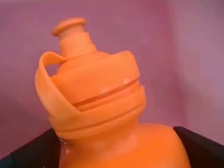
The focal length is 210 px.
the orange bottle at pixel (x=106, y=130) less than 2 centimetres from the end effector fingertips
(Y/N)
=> N.
